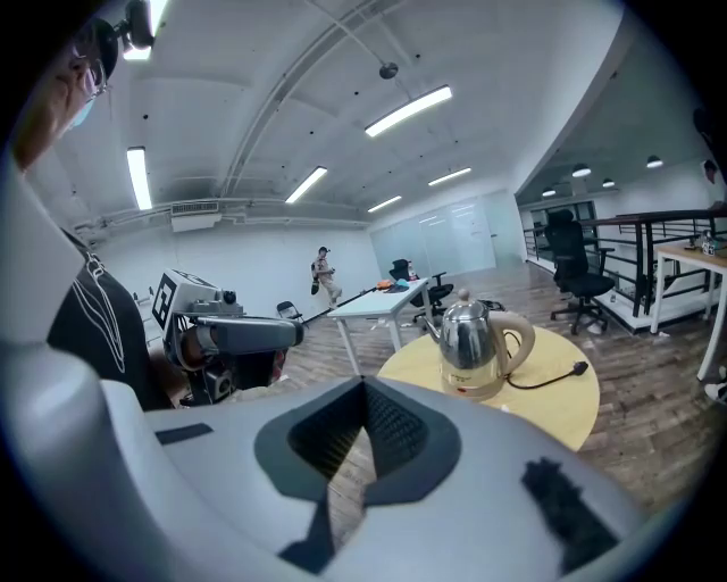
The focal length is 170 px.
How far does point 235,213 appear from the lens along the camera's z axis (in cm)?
261.3

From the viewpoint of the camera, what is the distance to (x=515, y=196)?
11.251ft

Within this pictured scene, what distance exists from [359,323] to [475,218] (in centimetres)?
437.0

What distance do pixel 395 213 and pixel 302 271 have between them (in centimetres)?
360.5

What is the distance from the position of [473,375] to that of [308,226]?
15.585 ft

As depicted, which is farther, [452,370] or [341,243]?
[341,243]

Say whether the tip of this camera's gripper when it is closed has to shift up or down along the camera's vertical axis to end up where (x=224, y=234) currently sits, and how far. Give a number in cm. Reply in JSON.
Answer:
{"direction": "up", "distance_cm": 122.2}

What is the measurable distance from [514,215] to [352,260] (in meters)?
4.885

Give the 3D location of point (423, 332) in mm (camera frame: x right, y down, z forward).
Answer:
(705, 508, 2085)

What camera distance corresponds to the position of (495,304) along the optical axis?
1.846m

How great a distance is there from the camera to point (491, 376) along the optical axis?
28.2 cm

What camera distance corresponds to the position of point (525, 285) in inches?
90.69

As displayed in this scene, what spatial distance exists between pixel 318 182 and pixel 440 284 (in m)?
3.631

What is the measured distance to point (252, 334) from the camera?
0.129 m

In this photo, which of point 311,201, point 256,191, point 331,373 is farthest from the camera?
point 311,201

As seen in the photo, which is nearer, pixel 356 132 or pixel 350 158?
pixel 356 132

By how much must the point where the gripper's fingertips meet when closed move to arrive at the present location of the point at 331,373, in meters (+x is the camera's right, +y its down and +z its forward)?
(-0.376, 0.802, 1.584)

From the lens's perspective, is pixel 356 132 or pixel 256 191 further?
pixel 256 191

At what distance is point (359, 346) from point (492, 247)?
4.612 metres

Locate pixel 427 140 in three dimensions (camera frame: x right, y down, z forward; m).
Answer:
(1.348, -3.409, 2.981)

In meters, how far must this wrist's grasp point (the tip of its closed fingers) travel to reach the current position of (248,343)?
0.098

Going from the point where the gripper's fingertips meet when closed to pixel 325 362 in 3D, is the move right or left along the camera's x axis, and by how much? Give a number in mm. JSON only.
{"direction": "left", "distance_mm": 497}

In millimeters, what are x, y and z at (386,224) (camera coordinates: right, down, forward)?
(667, -2344, 5663)

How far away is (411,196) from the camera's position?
197.11 inches

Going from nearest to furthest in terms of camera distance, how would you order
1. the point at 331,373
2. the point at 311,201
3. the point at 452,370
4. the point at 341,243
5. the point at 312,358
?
1. the point at 452,370
2. the point at 331,373
3. the point at 312,358
4. the point at 311,201
5. the point at 341,243

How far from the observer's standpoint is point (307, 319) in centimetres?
388.1

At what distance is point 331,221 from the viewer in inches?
171.97
